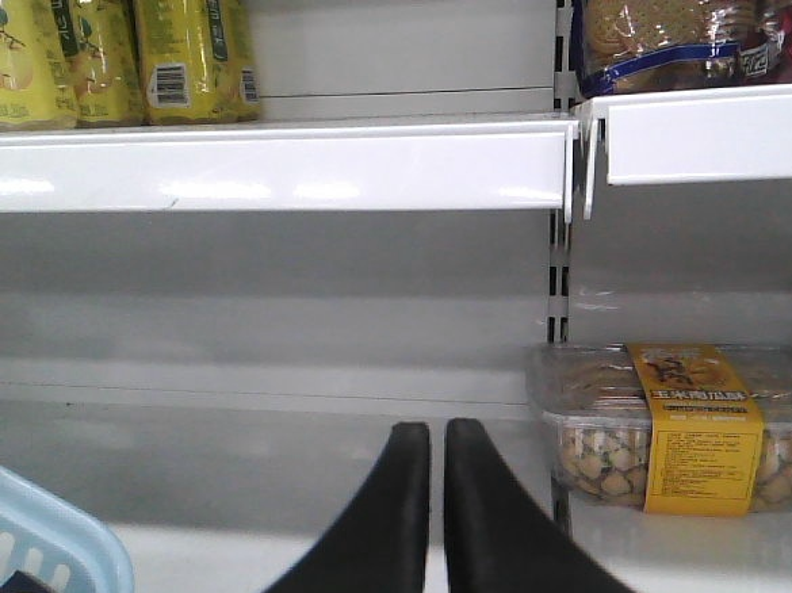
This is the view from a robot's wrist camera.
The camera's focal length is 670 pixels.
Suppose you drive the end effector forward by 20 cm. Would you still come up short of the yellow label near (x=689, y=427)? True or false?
True.
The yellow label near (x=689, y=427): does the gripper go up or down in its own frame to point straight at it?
Down.
